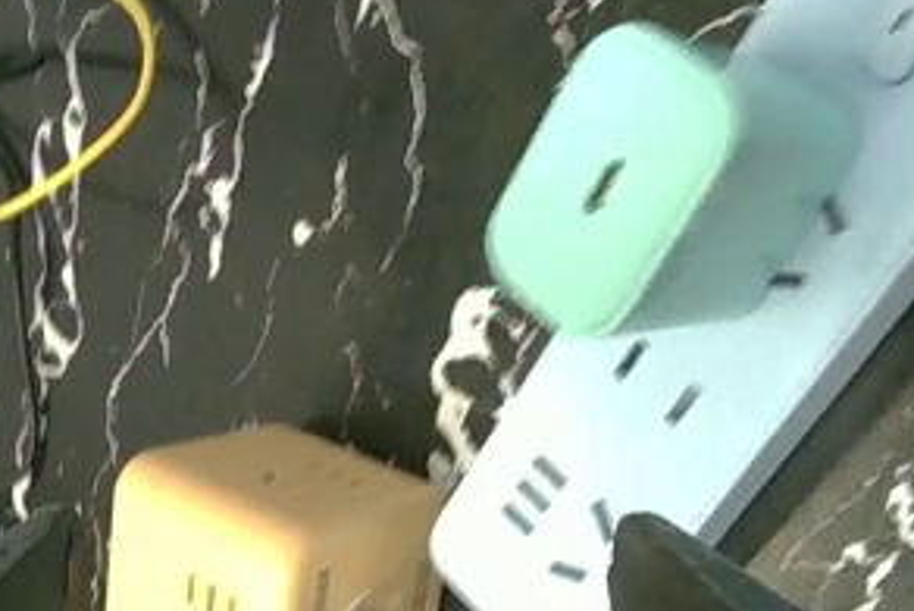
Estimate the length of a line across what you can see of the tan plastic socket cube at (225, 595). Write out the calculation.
Actual size ≈ 7.5 cm
Edge pixels: (109, 590), (437, 606)
Size in the image = sqrt((437 - 109)^2 + (606 - 590)^2) = 328 px
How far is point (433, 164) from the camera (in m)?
0.279
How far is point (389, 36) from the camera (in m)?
0.282
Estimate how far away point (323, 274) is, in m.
0.305
